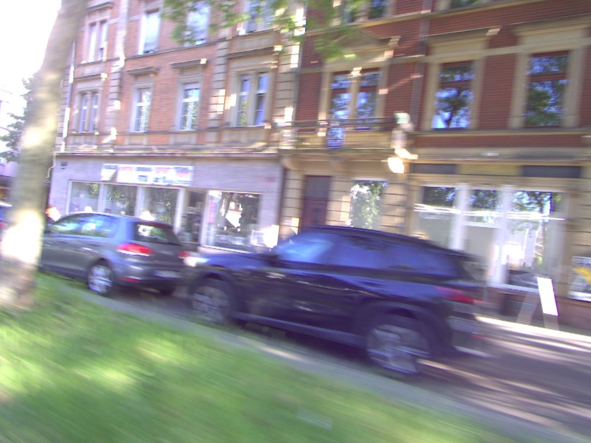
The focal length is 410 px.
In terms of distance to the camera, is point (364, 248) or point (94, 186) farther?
point (94, 186)

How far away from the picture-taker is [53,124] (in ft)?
17.2

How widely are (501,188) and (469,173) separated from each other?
944 mm

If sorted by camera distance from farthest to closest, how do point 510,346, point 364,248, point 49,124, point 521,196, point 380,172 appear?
1. point 380,172
2. point 521,196
3. point 510,346
4. point 364,248
5. point 49,124

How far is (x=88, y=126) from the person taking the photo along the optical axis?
2145 centimetres

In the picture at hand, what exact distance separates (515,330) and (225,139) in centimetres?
1205

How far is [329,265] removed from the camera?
5.14 m

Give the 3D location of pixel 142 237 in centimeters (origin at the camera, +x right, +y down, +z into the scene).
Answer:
(-273, 28, 724)

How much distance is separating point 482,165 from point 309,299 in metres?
8.96

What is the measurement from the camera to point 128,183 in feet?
63.1

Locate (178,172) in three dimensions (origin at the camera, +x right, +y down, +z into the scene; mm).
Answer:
(-5045, -2008, 17615)

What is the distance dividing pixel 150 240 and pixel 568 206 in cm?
1037

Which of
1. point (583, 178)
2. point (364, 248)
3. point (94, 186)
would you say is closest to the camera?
point (364, 248)

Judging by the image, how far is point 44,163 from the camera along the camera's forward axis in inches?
205

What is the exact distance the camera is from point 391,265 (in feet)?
15.9

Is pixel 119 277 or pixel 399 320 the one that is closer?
pixel 399 320

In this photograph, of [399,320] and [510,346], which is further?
[510,346]

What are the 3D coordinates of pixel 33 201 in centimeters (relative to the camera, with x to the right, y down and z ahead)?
(-331, -24, 512)

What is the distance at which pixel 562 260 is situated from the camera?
10.7 metres

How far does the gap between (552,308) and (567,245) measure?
1631 mm

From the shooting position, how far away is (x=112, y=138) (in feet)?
66.1

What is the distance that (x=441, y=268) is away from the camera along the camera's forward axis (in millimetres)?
4622

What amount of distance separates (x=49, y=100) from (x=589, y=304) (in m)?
12.0
